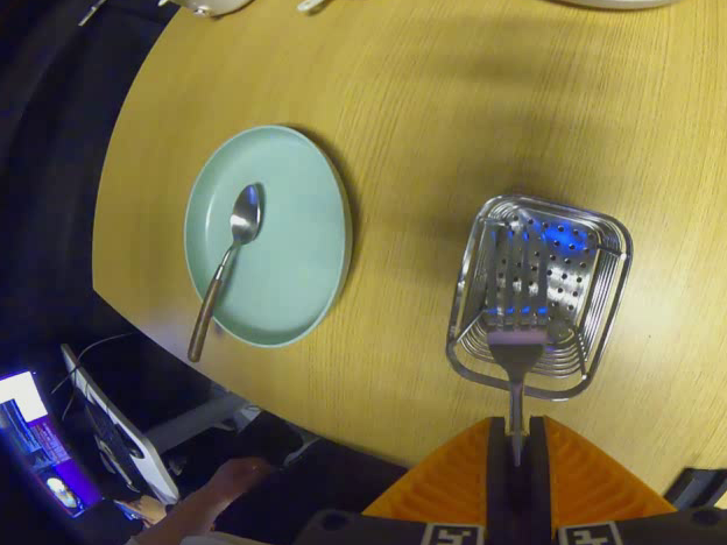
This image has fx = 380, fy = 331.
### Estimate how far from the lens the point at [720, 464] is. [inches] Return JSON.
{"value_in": 7.0}

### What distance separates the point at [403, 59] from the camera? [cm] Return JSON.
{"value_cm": 28.0}

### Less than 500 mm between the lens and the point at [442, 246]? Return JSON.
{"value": true}

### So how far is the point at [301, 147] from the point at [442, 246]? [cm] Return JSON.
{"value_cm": 15.9}

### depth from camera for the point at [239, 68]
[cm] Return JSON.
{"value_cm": 37.4}

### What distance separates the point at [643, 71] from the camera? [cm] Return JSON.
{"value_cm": 18.8}

